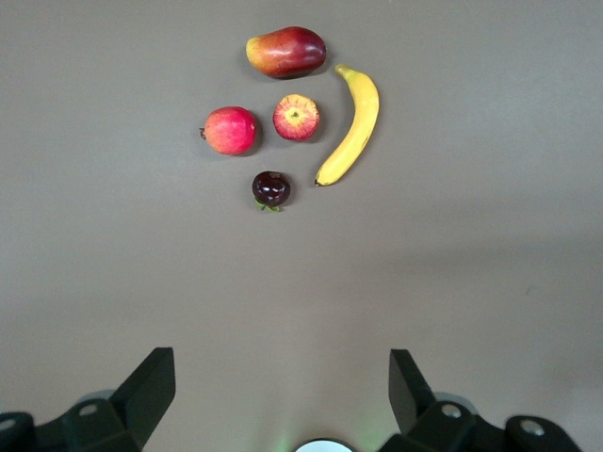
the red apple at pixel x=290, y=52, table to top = 5.6 cm
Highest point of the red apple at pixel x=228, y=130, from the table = 7.0 cm
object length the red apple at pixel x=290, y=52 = 11.3 cm
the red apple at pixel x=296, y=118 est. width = 6.6 cm
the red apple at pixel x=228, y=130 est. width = 8.8 cm
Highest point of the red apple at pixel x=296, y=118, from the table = 6.3 cm
